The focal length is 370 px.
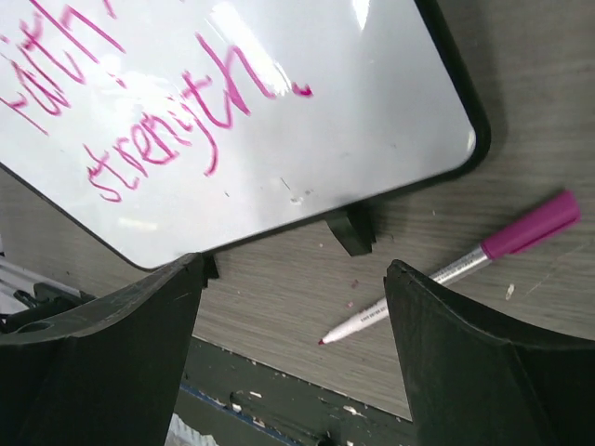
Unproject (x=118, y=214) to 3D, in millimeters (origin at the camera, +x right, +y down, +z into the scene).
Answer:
(-133, -6, 268)

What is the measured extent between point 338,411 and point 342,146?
190mm

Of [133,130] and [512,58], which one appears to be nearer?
[512,58]

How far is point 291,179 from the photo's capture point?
7.60 inches

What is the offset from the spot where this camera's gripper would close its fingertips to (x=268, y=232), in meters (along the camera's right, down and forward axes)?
(-0.017, -0.012, 0.083)

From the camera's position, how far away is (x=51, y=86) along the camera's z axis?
194 millimetres

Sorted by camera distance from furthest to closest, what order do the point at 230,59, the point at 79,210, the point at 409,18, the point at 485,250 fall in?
the point at 79,210 → the point at 485,250 → the point at 230,59 → the point at 409,18

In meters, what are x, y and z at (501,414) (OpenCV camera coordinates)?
(0.038, 0.036, 0.067)

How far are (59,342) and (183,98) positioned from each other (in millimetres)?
138

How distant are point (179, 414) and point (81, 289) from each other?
0.210 m

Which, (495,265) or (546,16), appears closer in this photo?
(546,16)

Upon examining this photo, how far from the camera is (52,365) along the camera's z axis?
6.0 centimetres

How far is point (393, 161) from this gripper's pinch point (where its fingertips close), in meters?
0.067

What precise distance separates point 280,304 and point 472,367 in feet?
0.661

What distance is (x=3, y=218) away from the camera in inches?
22.87

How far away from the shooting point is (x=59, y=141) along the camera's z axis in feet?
0.743

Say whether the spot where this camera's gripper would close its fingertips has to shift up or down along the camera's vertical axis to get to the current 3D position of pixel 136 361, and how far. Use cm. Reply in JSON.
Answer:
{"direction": "down", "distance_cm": 1.7}

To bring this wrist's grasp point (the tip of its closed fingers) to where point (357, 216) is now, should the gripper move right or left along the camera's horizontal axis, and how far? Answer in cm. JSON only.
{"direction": "right", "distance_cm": 3.4}

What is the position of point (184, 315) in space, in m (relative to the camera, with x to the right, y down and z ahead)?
(-0.041, 0.033, 0.129)

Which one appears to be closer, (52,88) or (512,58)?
(512,58)

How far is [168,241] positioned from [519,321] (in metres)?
0.243

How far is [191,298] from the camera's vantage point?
0.137m

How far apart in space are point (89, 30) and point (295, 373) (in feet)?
0.809

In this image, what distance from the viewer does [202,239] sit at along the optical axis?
26.0cm

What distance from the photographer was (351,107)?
152 mm

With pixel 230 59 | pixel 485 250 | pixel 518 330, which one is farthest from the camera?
pixel 485 250

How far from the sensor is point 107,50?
0.547 ft
